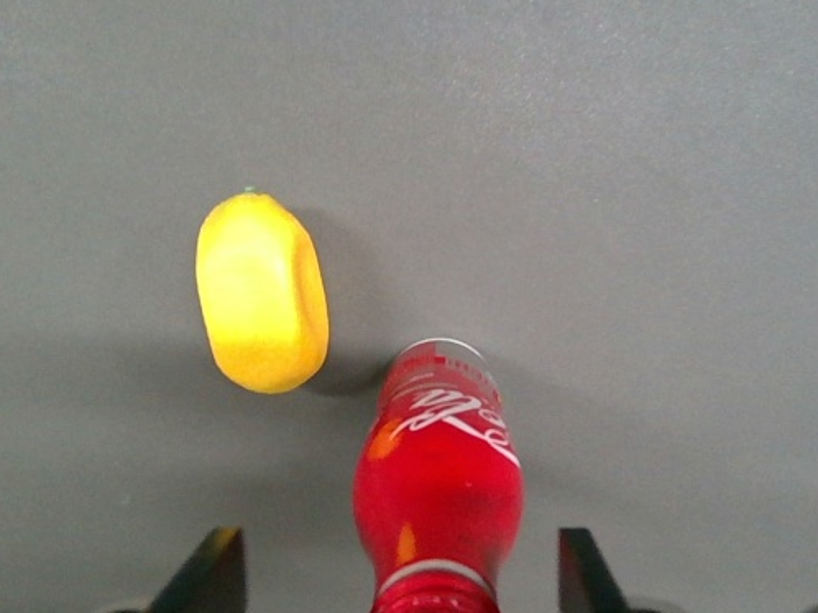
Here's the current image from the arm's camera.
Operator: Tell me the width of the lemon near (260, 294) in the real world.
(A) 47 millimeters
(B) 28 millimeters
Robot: (A)
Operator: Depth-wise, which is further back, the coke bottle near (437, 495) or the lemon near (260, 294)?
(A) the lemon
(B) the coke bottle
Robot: (A)
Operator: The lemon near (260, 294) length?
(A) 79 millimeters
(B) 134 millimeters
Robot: (A)
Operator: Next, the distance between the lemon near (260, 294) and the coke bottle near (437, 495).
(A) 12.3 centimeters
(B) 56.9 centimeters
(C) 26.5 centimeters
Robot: (A)
